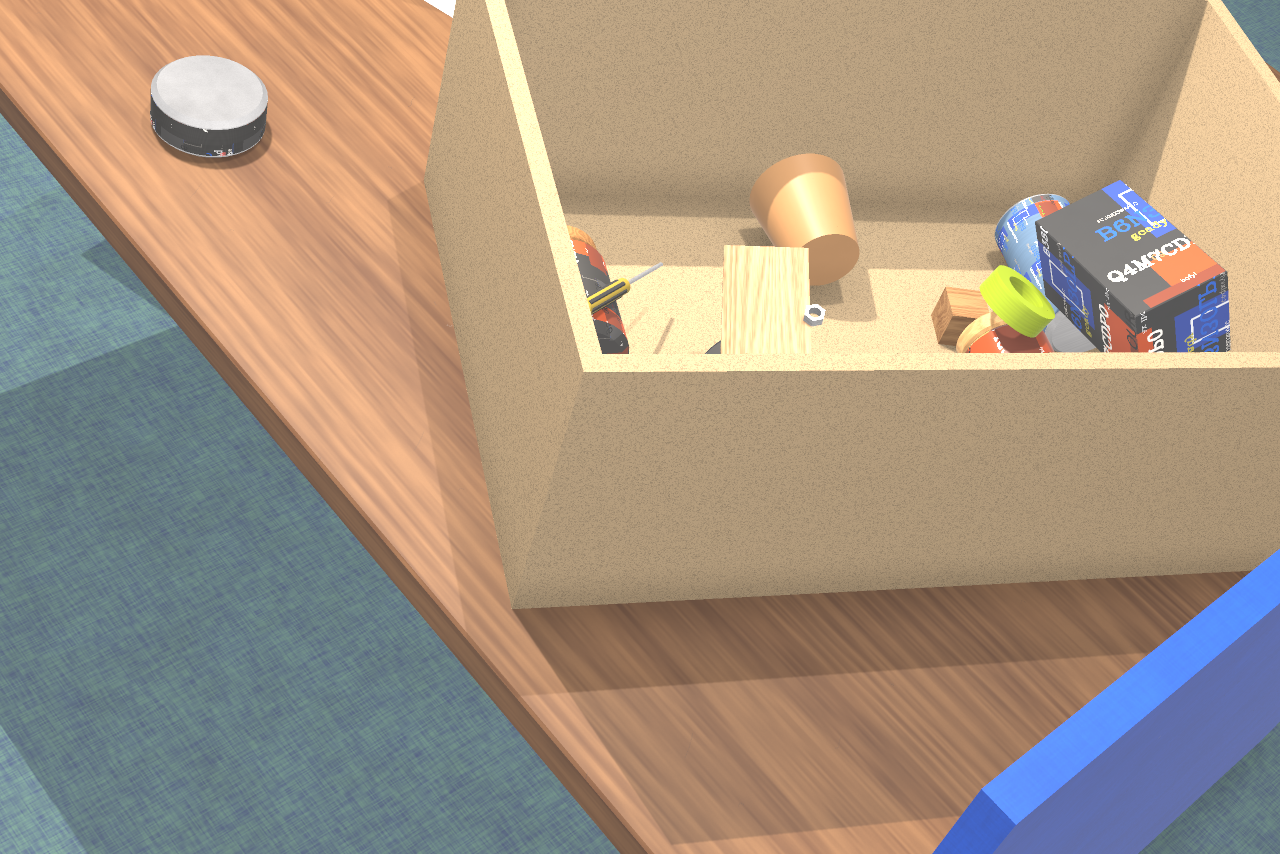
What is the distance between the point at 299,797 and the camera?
171.9 cm

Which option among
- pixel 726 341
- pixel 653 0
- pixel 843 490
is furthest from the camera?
pixel 653 0

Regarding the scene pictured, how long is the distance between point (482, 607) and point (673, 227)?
0.406m

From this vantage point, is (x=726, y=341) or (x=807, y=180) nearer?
(x=726, y=341)

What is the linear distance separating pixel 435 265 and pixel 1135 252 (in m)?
0.502

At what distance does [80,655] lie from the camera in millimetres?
1767

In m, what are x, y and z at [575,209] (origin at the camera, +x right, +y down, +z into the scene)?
(-0.050, -0.169, 1.312)

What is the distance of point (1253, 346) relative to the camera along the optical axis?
1271 mm

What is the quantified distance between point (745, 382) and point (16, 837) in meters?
1.045

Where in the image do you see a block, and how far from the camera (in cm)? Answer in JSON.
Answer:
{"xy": [956, 313], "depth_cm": 128.6}

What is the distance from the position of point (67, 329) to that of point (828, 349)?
1149 mm

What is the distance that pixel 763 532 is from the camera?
1.048 meters

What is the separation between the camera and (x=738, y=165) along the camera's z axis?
1340mm

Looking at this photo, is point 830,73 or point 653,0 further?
point 830,73

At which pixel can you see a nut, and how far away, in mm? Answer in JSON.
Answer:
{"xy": [815, 310], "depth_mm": 1119}

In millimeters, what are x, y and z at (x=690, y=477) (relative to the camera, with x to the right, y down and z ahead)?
(30, 30, 987)

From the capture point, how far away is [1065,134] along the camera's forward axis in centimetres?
139.5

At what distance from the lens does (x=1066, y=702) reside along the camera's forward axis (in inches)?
43.54

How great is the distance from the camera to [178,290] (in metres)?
1.164
